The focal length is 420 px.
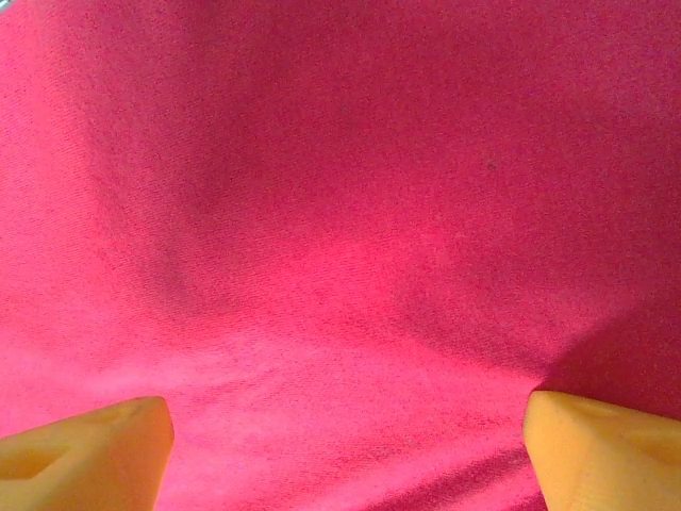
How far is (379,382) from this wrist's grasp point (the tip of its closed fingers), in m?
0.012

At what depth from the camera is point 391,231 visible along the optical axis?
0.087 m

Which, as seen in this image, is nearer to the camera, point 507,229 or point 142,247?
point 507,229

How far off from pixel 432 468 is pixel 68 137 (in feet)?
0.407

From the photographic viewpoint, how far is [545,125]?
0.073 metres

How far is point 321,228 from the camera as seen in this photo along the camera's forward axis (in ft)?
0.300

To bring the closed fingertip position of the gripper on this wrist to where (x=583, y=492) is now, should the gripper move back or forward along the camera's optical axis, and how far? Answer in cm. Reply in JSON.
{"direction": "back", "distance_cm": 2.0}

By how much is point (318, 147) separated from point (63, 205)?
75 mm

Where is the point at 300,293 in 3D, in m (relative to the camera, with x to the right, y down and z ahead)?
(-0.010, 0.009, 0.099)

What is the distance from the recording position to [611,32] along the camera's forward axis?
0.066 m

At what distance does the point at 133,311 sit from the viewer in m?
0.116

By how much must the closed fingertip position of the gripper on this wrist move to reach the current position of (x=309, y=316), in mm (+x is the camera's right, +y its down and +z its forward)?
(-9, -21, 7)

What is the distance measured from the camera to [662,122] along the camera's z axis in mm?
68

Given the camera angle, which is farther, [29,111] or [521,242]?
[29,111]

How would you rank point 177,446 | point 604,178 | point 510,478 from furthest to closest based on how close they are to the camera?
point 177,446, point 510,478, point 604,178

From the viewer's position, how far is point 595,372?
3.35 inches

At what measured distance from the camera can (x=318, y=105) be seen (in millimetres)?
82

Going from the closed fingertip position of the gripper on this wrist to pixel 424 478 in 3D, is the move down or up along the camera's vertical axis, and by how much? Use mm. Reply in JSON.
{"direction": "down", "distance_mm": 23}

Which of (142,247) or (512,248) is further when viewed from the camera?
(142,247)

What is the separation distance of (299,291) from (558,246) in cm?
5.6

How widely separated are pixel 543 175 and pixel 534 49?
0.021 meters

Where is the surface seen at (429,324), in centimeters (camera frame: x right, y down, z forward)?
(1.9, 1.5, 9.2)

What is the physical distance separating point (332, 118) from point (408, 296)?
41 mm

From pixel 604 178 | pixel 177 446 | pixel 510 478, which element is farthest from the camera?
pixel 177 446

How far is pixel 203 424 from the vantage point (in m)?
0.124

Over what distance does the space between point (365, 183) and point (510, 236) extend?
0.100 feet

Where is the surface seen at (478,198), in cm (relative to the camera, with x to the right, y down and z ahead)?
(2.6, -1.1, 8.0)
